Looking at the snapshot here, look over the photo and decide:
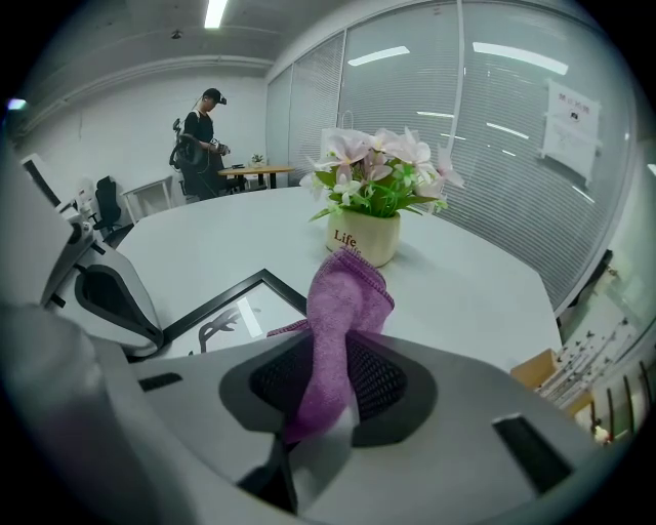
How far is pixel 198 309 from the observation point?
132 mm

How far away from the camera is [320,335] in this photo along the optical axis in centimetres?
10.5

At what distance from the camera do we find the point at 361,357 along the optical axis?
8.6 cm

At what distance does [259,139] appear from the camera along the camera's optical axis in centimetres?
243.3

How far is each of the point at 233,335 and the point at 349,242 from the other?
185 millimetres

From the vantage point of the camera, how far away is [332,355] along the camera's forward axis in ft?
0.327

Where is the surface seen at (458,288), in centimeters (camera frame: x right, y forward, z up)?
(21.1, 20.8, -4.9)

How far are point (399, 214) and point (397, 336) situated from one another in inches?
6.79

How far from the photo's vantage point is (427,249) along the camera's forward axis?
0.994 feet

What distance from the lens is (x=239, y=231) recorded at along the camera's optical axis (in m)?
0.296

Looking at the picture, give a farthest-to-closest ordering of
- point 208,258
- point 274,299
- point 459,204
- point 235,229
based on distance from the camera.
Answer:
point 459,204 → point 235,229 → point 208,258 → point 274,299

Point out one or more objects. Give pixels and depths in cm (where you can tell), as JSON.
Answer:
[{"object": "person", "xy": [202, 127]}, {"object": "cloth", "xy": [344, 308], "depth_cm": 11.6}]

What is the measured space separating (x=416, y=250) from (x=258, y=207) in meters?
0.432

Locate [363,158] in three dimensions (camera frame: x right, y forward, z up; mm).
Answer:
(35, 142, 104)

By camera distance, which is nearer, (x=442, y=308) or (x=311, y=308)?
(x=311, y=308)

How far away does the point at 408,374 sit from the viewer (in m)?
0.050

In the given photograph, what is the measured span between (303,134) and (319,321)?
227.6 centimetres

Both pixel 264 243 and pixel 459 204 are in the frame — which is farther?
pixel 459 204
